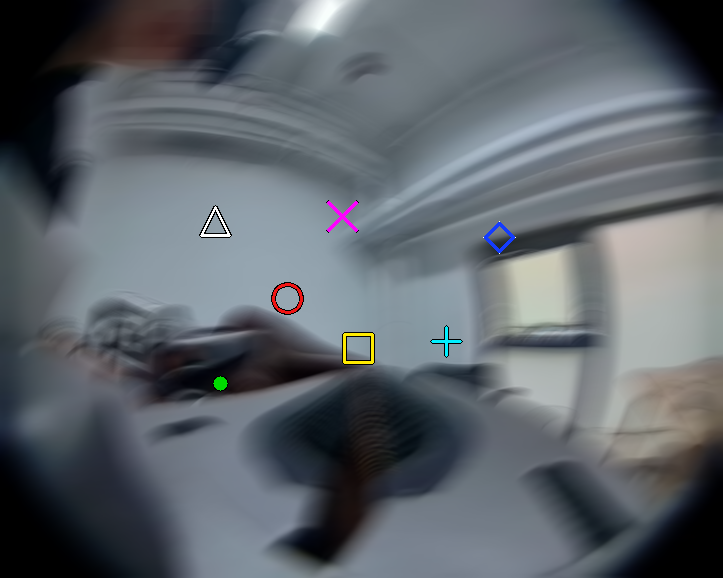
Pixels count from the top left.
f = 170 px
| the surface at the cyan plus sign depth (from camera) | 1.4 meters |
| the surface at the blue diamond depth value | 1.2 meters |
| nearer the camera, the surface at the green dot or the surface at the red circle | The surface at the green dot |
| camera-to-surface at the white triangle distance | 1.1 meters |
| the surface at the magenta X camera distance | 1.9 meters |
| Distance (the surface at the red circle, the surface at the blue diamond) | 1.9 meters |
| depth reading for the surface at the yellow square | 1.8 meters |
